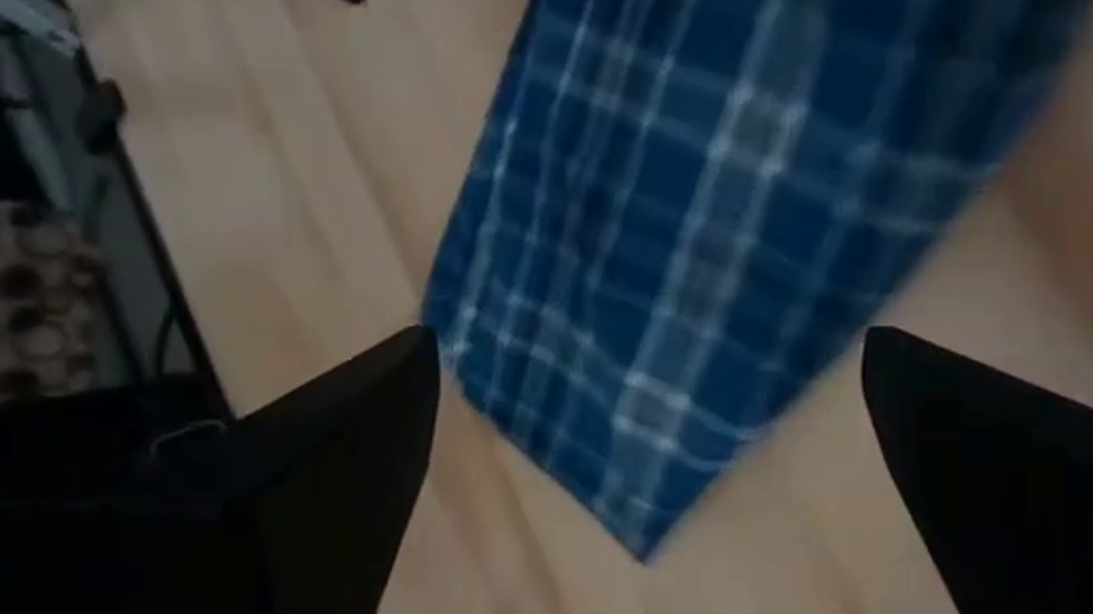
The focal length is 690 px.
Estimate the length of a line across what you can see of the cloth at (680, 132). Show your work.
Real size ≈ 17.8 cm
Endpoints: (507, 68), (941, 229)
Apparent size = √((941 - 507)² + (229 - 68)²) = 463 px
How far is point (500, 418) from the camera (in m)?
0.311
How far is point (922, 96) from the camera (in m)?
0.218
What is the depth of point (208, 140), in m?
0.440
